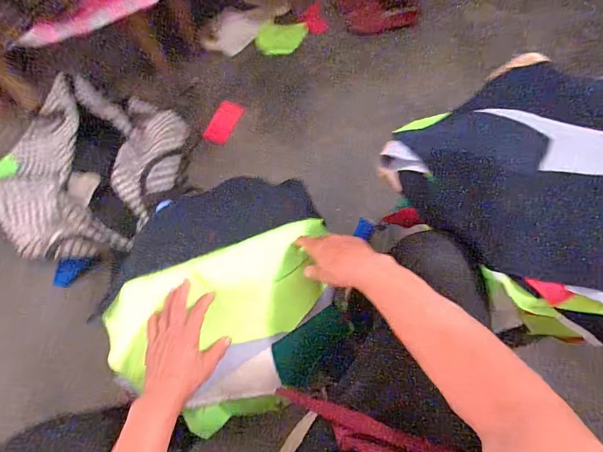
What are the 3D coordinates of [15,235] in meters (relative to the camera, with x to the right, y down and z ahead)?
(-0.676, 0.023, 0.888)

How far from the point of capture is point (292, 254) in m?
0.576

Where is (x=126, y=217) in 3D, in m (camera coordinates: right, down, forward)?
(-0.400, -0.019, 0.854)

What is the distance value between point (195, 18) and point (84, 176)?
523 millimetres

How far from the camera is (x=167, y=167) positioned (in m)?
0.912

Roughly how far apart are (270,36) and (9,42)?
25.23 inches

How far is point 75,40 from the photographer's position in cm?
89.0

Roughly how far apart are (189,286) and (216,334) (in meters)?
0.080

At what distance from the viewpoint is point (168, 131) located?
0.966 metres

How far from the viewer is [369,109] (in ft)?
3.889

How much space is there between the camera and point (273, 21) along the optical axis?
109.9cm

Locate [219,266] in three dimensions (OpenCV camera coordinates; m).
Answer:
(-0.122, 0.061, 0.555)

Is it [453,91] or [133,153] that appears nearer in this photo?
[133,153]

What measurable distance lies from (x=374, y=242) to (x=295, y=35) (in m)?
0.819

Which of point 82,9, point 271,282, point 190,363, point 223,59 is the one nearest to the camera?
point 190,363

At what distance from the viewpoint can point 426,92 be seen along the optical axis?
1146mm

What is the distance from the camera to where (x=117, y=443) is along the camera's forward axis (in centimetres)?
40.3

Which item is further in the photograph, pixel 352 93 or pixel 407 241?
pixel 352 93

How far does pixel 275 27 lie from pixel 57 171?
71.8 centimetres

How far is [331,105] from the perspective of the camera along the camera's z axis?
1.194 metres

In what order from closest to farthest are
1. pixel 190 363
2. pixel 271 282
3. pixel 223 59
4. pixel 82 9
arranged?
pixel 190 363
pixel 271 282
pixel 82 9
pixel 223 59

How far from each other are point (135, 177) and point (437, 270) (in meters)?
0.713

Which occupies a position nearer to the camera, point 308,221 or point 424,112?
point 308,221
